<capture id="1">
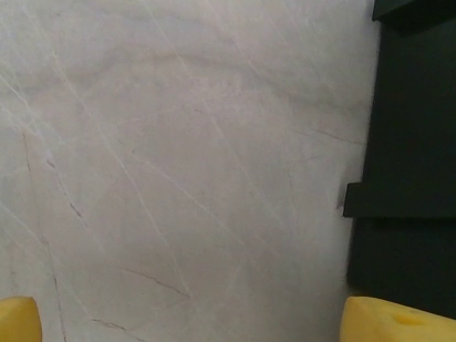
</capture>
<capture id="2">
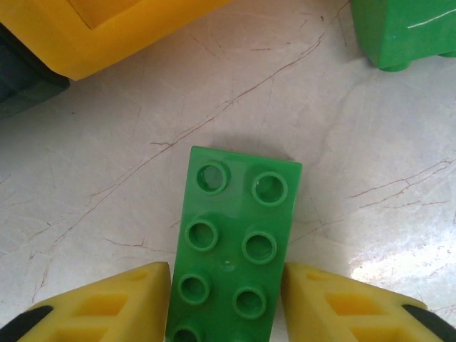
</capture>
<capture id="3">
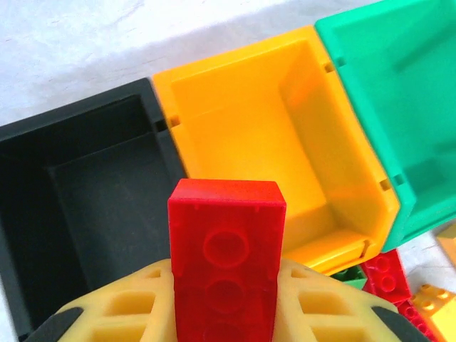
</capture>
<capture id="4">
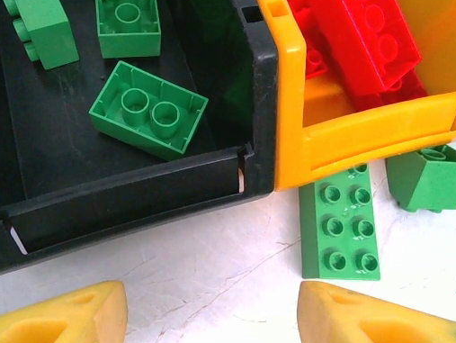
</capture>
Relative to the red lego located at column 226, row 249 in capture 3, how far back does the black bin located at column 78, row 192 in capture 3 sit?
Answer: Depth-wise, the black bin located at column 78, row 192 in capture 3 exceeds the red lego located at column 226, row 249 in capture 3 by 16.4 centimetres.
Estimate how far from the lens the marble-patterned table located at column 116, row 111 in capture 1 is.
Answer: The z-distance from the camera to the marble-patterned table located at column 116, row 111 in capture 1 is 13.6 centimetres.
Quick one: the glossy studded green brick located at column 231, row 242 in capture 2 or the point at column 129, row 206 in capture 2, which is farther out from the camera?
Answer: Comparing the point at column 129, row 206 in capture 2 with the glossy studded green brick located at column 231, row 242 in capture 2, the object at greater depth is the point at column 129, row 206 in capture 2.
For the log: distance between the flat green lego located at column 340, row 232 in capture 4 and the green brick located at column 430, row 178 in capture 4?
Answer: As the crow flies, the flat green lego located at column 340, row 232 in capture 4 to the green brick located at column 430, row 178 in capture 4 is 6.0 centimetres.
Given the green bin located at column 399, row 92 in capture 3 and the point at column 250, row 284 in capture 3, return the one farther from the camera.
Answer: For the green bin located at column 399, row 92 in capture 3 versus the point at column 250, row 284 in capture 3, the deeper object is the green bin located at column 399, row 92 in capture 3.
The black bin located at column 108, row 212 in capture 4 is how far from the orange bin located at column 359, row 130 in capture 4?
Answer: The distance separating the orange bin located at column 359, row 130 in capture 4 and the black bin located at column 108, row 212 in capture 4 is roughly 11.5 centimetres.
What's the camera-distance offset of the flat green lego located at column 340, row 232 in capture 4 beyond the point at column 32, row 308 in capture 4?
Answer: The distance from the camera to the flat green lego located at column 340, row 232 in capture 4 exceeds that to the point at column 32, row 308 in capture 4 by 9.9 centimetres.
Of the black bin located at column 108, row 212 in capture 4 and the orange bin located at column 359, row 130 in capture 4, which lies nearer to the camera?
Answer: Between the black bin located at column 108, row 212 in capture 4 and the orange bin located at column 359, row 130 in capture 4, the one that comes first in depth is the black bin.
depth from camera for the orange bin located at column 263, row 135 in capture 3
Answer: From the lens, the orange bin located at column 263, row 135 in capture 3 is about 25.8 centimetres away.
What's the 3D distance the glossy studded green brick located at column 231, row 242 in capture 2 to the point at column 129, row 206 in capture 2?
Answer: The estimated distance from the point at column 129, row 206 in capture 2 to the glossy studded green brick located at column 231, row 242 in capture 2 is 4.6 centimetres.
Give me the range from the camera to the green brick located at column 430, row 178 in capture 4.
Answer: From the lens, the green brick located at column 430, row 178 in capture 4 is about 18.7 centimetres away.
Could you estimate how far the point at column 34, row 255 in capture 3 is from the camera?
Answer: In camera coordinates, the point at column 34, row 255 in capture 3 has a depth of 18.6 centimetres.
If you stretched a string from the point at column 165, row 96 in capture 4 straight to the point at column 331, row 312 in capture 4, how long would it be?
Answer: The estimated distance from the point at column 331, row 312 in capture 4 to the point at column 165, row 96 in capture 4 is 13.4 centimetres.
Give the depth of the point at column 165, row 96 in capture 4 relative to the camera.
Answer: The z-distance from the camera to the point at column 165, row 96 in capture 4 is 17.6 centimetres.
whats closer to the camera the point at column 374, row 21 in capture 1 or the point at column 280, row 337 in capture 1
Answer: The point at column 374, row 21 in capture 1 and the point at column 280, row 337 in capture 1 differ in depth, and the closer of them is the point at column 280, row 337 in capture 1.
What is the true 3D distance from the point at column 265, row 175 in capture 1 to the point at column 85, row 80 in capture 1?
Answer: In the real scene, the point at column 265, row 175 in capture 1 and the point at column 85, row 80 in capture 1 are separated by 7.3 centimetres, point to point.
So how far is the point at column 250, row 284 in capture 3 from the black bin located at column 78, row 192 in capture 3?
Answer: The estimated distance from the black bin located at column 78, row 192 in capture 3 to the point at column 250, row 284 in capture 3 is 20.9 centimetres.
